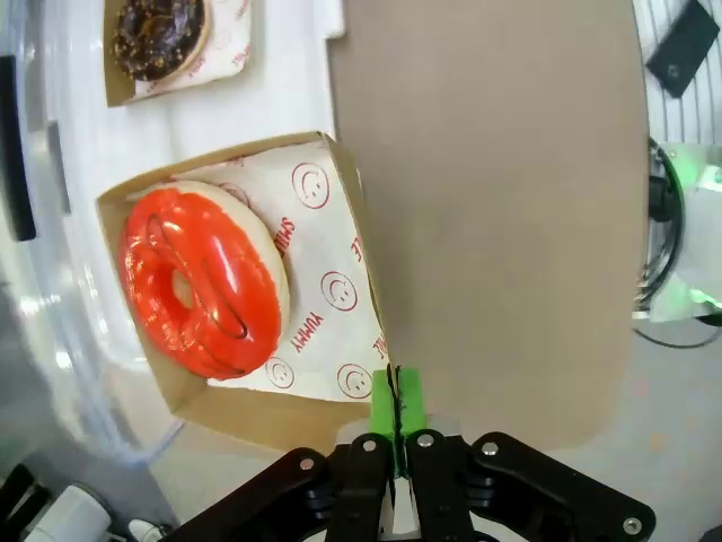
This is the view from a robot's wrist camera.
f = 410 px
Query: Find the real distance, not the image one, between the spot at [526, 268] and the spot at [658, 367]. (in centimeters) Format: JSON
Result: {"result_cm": 50.2}
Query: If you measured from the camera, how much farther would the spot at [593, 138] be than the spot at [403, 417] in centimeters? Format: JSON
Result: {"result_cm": 15.2}
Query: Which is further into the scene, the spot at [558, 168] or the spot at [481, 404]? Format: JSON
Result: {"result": "spot at [481, 404]"}
